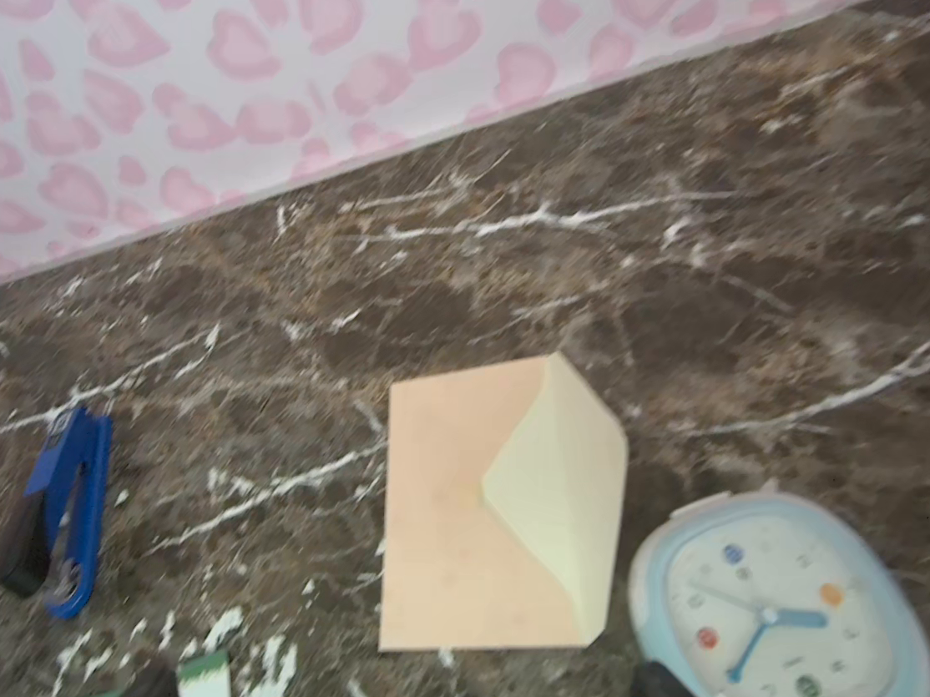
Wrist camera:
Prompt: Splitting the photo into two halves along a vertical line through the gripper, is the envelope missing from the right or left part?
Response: left

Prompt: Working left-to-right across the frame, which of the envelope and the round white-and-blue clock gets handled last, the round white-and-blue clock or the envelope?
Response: the round white-and-blue clock

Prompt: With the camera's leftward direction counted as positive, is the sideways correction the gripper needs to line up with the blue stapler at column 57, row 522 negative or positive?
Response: positive

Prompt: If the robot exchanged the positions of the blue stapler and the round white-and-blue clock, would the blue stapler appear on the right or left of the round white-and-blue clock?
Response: right

